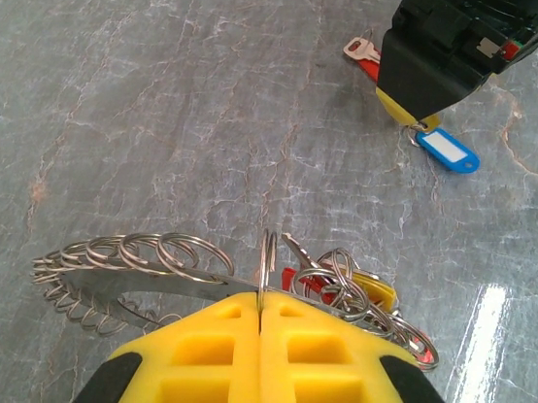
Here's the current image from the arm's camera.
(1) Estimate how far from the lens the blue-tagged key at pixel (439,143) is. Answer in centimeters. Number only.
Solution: 26.8
